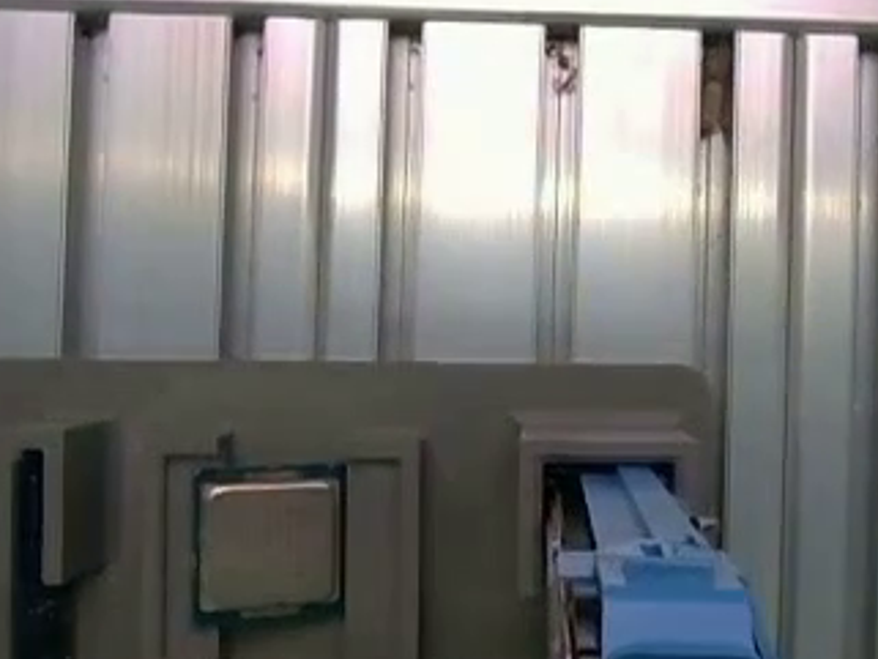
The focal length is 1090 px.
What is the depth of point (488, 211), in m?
0.28
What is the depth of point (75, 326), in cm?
27.5
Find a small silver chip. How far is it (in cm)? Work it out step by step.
Position in the image: (269, 531)
Edges: (198, 545), (340, 545)
Span in the image = 340 - 198 = 142 px
Real span ≈ 3.3 cm
Distance = focal length * real span / span in the image = 1090 * 3.3 / 142 = 25.3 cm
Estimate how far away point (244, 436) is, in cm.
26.3
